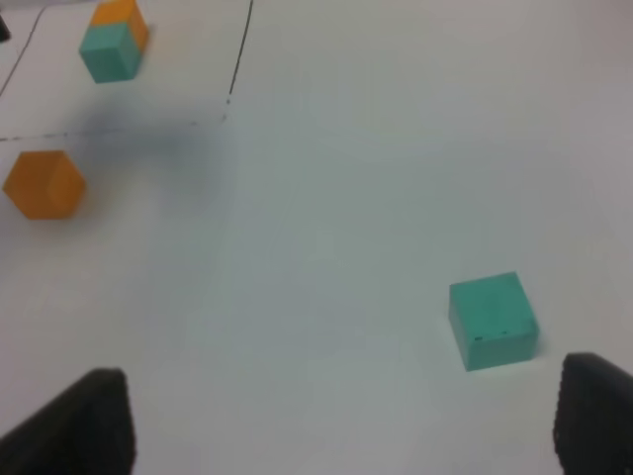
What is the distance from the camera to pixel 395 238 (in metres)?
0.435

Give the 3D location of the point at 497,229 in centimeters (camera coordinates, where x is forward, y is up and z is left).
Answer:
(42.9, 0.7, -12.6)

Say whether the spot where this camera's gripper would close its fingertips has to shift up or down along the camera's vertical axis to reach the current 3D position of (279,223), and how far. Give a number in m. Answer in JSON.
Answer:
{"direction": "up", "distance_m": 0.042}

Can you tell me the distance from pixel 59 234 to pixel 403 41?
1.168 ft

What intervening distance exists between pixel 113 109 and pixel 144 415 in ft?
1.043

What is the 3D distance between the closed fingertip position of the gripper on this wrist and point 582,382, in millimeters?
46

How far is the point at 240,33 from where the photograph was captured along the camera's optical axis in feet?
2.064

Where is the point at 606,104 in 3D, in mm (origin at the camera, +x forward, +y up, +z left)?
(491, 108, -232)

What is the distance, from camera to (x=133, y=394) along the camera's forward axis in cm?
38.7

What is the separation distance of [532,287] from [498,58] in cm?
24.6

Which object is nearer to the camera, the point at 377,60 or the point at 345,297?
the point at 345,297

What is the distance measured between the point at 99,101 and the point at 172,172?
0.456 feet

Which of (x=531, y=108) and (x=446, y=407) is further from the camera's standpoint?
(x=531, y=108)

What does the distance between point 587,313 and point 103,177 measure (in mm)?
391

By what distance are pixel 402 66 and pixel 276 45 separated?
134 mm

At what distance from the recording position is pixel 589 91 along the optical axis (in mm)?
503

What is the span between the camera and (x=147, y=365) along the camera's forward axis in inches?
15.69

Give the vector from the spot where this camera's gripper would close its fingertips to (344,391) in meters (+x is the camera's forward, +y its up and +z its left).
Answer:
(0.249, -0.064, -0.013)

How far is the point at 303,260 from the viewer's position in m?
0.435

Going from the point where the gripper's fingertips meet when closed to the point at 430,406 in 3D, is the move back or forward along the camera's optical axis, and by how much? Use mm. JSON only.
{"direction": "forward", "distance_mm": 236}

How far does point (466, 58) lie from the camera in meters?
0.552

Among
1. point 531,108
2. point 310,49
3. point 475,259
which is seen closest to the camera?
point 475,259

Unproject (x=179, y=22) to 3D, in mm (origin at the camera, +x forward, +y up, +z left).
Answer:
(657, 234, 151)

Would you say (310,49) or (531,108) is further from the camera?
(310,49)

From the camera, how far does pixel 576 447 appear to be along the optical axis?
112mm

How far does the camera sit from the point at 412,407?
1.172 feet

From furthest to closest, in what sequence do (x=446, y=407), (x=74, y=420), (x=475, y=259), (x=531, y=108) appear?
(x=531, y=108), (x=475, y=259), (x=446, y=407), (x=74, y=420)
